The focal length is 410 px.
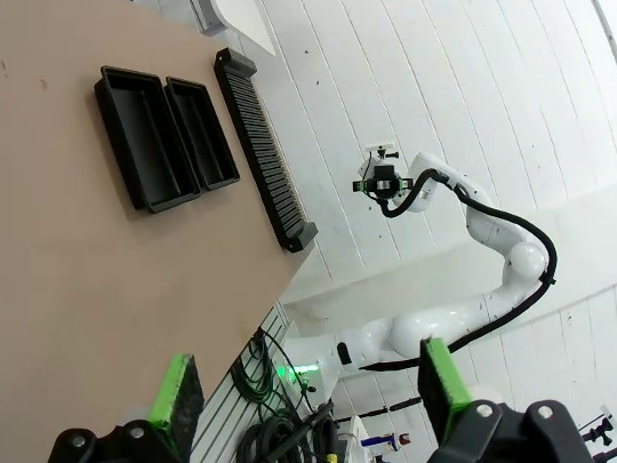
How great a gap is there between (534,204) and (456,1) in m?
1.114

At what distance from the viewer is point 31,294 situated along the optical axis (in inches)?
11.21

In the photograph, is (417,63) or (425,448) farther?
(425,448)

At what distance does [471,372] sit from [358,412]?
2.276 feet

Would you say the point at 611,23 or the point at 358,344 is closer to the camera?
the point at 358,344

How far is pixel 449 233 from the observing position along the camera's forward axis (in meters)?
1.997

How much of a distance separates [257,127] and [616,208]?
192.3cm

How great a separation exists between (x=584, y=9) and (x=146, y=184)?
2277 millimetres

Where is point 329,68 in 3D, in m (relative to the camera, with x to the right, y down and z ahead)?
(0.104, -0.826, 1.982)

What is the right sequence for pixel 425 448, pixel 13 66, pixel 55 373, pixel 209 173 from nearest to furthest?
1. pixel 55 373
2. pixel 13 66
3. pixel 209 173
4. pixel 425 448

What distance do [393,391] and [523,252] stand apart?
5.083 ft

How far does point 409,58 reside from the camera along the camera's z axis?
1.891 meters

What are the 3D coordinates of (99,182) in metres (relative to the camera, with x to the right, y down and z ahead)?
(-0.228, -0.053, 0.412)

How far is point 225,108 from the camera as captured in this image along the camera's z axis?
0.839m

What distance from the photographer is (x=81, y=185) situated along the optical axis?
38.3 cm

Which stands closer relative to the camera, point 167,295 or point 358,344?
point 167,295

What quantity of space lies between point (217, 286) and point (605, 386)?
8.620ft

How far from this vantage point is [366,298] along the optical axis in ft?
6.932

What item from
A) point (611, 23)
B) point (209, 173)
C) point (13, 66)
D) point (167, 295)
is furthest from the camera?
point (611, 23)

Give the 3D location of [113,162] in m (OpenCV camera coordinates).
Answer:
(-0.229, -0.079, 0.445)

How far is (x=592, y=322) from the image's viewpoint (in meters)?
1.940

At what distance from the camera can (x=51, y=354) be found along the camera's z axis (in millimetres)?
284

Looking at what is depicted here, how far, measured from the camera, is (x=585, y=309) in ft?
6.336
